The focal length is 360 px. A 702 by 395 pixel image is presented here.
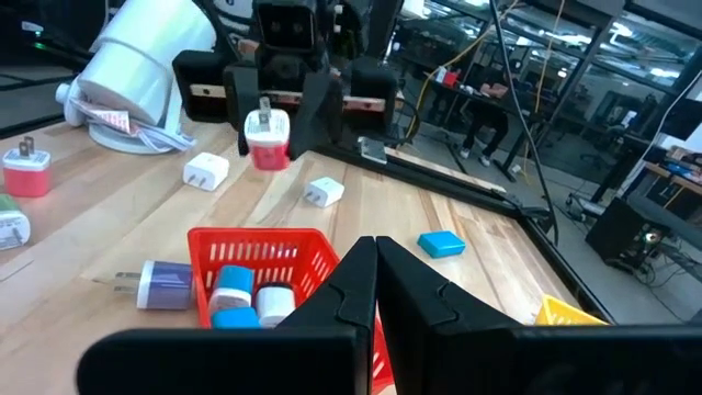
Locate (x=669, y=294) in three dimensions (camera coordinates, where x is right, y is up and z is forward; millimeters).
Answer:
(2369, -743, 2620)

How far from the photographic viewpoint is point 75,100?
16.39 inches

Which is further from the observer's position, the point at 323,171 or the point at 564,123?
the point at 564,123

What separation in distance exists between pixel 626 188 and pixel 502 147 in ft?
4.052

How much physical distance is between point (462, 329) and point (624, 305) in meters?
2.924

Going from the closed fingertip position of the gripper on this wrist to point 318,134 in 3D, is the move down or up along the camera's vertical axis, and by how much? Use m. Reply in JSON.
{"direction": "up", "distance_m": 0.068}

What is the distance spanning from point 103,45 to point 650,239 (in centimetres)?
352.2

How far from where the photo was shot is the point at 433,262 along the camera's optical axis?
45.4cm

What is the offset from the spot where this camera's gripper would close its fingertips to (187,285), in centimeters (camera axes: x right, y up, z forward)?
(-12.9, -4.8, 15.0)

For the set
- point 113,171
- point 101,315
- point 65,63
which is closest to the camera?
point 101,315

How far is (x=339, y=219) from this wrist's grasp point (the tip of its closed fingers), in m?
0.362

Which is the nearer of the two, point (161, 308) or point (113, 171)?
point (161, 308)

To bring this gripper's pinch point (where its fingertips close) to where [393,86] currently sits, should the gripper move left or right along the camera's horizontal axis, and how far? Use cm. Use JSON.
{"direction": "right", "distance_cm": 2.5}

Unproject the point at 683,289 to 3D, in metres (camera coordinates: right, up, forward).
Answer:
(2.531, -0.719, 2.683)

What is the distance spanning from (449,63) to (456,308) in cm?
408.6

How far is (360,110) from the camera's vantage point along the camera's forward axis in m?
0.309

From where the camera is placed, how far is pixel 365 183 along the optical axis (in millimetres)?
607

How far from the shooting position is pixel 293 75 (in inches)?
11.64

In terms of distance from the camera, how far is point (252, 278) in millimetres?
292

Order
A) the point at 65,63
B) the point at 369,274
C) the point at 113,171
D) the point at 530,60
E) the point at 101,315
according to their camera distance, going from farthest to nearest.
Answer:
the point at 530,60 > the point at 65,63 > the point at 113,171 > the point at 101,315 > the point at 369,274

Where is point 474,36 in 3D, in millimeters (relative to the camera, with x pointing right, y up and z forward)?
(1323, 1668, 3768)

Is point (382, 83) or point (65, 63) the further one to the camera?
point (65, 63)

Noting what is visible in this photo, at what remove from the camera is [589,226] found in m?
3.500

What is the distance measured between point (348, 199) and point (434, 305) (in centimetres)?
46.9

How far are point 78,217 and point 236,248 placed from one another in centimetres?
15.9

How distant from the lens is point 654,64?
3.800 meters

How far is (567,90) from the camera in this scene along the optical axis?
13.258 feet
